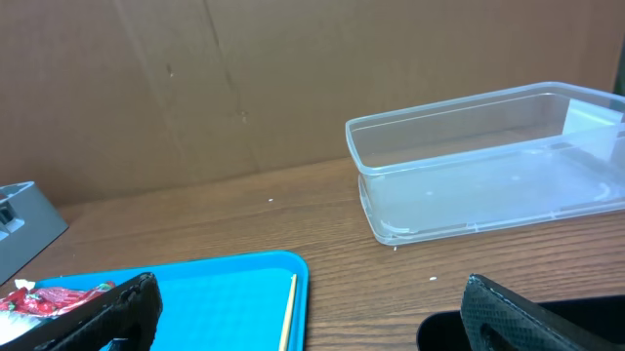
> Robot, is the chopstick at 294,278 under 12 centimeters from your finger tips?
Nope
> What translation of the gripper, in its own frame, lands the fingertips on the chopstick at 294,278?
1.8 centimeters to the left, 17.6 centimeters down and 19.6 centimeters forward
